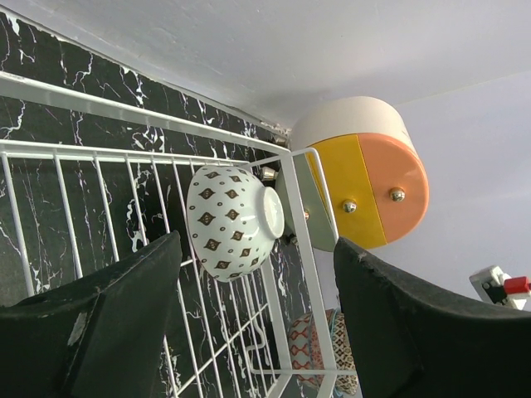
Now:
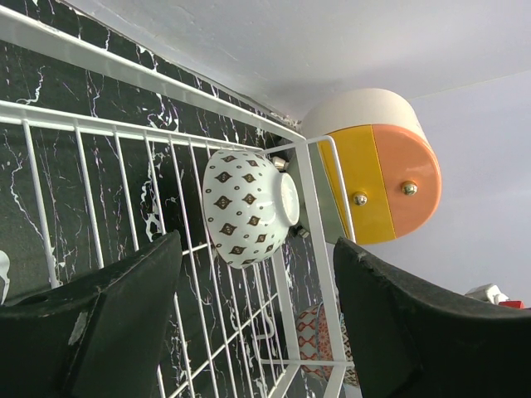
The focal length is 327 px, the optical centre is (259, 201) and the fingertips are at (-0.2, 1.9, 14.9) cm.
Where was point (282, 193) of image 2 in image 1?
[265, 207]
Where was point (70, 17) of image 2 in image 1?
[52, 44]
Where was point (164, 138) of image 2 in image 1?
[147, 159]
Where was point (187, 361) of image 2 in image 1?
[172, 377]
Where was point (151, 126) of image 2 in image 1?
[135, 146]
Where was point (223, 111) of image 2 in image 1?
[204, 133]
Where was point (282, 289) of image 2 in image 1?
[272, 299]
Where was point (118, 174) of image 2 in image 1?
[100, 196]
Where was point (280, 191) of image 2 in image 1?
[262, 206]
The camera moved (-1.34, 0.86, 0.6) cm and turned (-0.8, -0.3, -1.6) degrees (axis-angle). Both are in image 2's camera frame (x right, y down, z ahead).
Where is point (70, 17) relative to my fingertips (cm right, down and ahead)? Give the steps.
Same point in image 1: (52, 44)
Lens distortion: small
With the camera's turn undone = (52, 44) rotated by (0.8, 0.3, 1.6) degrees = (57, 33)
Shift in y = 33 − 17 = 16 px
Pixels from centre = 33 − 201 = -168 px
Depth = (focal length × move down − pixels from centre × move ahead) / shift = (327 × 0.86 − (-168) × 0.6) / 16 = (281.22 − (-100.8)) / 16 = 382.02 / 16 = 23.9 cm
Right of the camera ≈ -14.0 cm
Down from the camera ≈ -13.7 cm
From the fingertips = (right, down, depth) − fingertips = (-14.0, -13.7, 23.9) − (-0.2, 1.9, 14.9) = (-13.8, -15.6, 9.0) cm
Is that point where the fingertips would close? no
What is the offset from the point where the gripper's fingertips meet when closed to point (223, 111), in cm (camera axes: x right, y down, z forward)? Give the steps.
Same point in image 1: (204, 133)
Lens distortion: small
With the camera's turn undone = (204, 133) rotated by (0.8, 0.3, 1.6) degrees = (208, 127)
Shift in y = 127 − 111 = 16 px
Pixels from centre = 127 − 201 = -74 px
Depth = (focal length × move down − pixels from centre × move ahead) / shift = (327 × 0.86 − (-74) × 0.6) / 16 = (281.22 − (-44.4)) / 16 = 325.62 / 16 = 20.4 cm
Right of the camera = (x − centre x) × depth / focal length = (223 − 259) × 20.4 / 327 = -2.2 cm
Down from the camera = (y − centre y) × depth / focal length = (111 − 201) × 20.4 / 327 = -5.6 cm
From the fingertips = (right, down, depth) − fingertips = (-2.2, -5.6, 20.4) − (-0.2, 1.9, 14.9) = (-2.0, -7.5, 5.5) cm
Is that point where the fingertips would close? no
